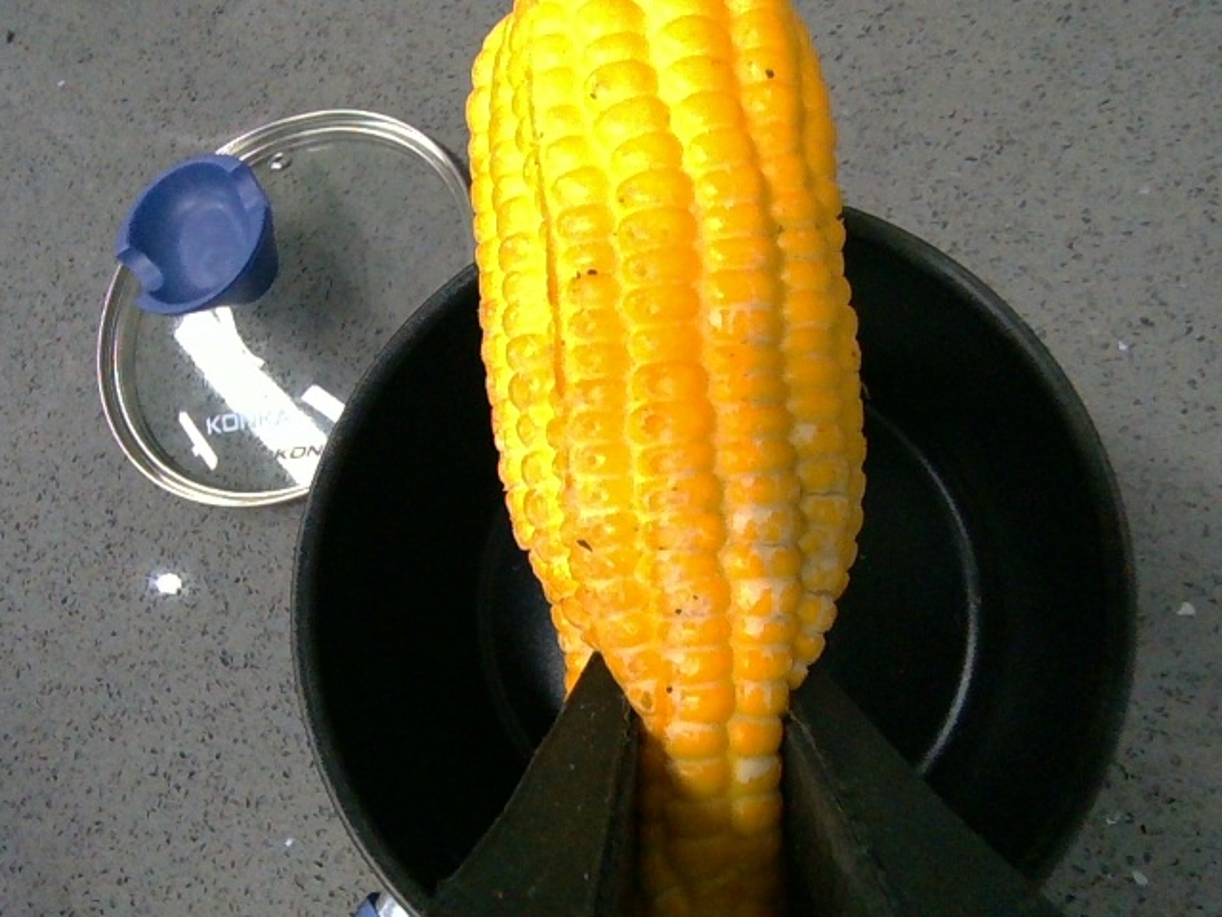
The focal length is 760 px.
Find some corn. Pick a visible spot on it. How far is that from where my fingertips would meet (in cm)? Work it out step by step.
Where the fingertips would meet: at (671, 639), depth ≈ 10.0 cm
Corn: at (669, 319), depth ≈ 8.1 cm
Forward = object depth - fingertip depth = 8.1 - 10.0 = -1.9 cm
Right of the fingertips ≈ -0.2 cm
Down from the fingertips ≈ -3.8 cm
Distance = sqrt(forward^2 + right^2 + down^2) = sqrt((-1.9)^2 + (-0.2)^2 + (-3.8)^2) = 4.3 cm
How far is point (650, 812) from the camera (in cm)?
8.0
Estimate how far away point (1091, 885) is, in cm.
18.5
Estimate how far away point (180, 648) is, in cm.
27.2
